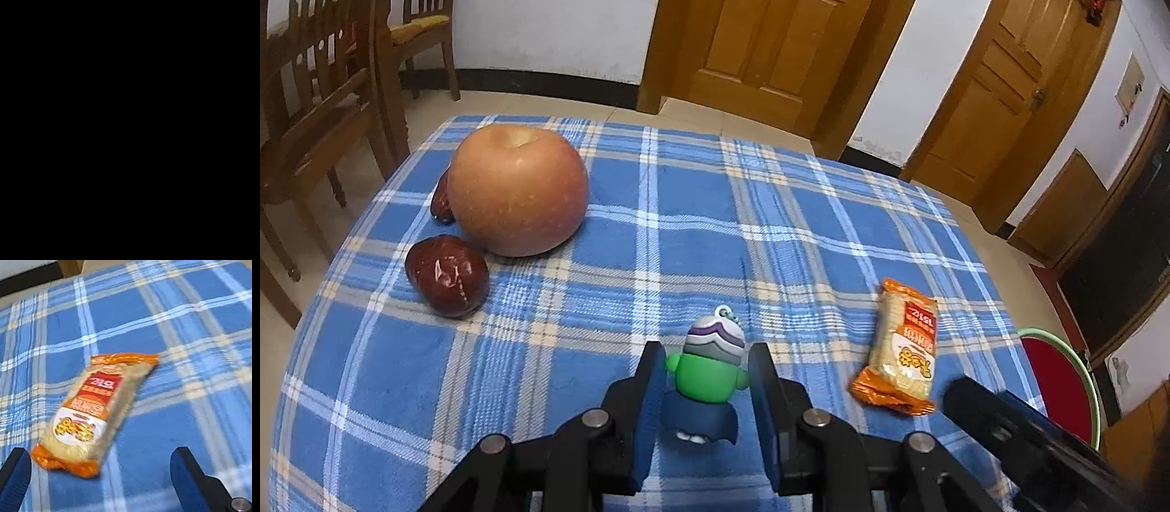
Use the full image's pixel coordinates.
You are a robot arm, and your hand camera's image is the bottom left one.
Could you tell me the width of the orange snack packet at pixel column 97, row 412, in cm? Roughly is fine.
~4cm
